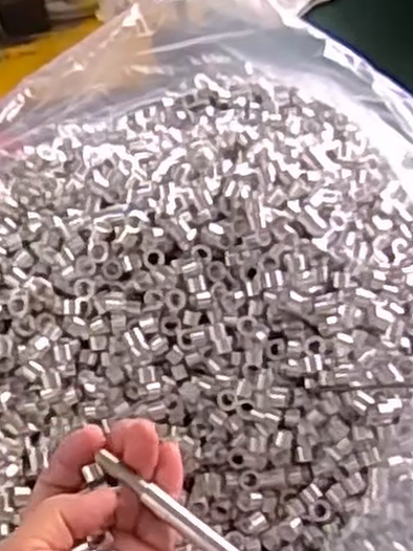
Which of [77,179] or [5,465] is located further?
[77,179]

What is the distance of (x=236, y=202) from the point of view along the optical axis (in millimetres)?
488

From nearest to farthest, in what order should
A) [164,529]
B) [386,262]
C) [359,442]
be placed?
[164,529], [359,442], [386,262]

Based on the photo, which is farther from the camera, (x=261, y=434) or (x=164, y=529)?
(x=261, y=434)

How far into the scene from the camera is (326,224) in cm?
49.4

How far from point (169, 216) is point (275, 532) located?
18.7 centimetres

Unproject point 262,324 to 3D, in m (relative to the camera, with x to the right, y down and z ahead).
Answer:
(0.032, 0.028, 0.476)

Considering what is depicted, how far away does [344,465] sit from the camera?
1.467 ft

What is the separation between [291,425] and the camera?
0.46 meters

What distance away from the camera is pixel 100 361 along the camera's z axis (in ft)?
1.57

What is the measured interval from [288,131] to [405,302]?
178 mm

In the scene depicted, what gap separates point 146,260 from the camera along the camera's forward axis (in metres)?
0.48

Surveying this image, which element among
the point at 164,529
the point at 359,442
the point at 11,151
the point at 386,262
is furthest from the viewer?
the point at 11,151

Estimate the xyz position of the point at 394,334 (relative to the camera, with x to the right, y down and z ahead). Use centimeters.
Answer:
(10.6, 3.4, 46.9)

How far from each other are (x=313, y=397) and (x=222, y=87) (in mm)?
286

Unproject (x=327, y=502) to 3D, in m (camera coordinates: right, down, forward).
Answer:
(0.066, 0.123, 0.441)

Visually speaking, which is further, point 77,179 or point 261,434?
point 77,179

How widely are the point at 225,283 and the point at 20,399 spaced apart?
13.5 cm

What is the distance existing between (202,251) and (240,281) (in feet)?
0.09

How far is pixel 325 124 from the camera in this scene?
2.011 feet

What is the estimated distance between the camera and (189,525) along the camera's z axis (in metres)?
0.39

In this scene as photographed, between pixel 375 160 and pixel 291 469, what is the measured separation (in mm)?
224

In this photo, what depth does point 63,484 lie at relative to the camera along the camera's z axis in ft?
1.36
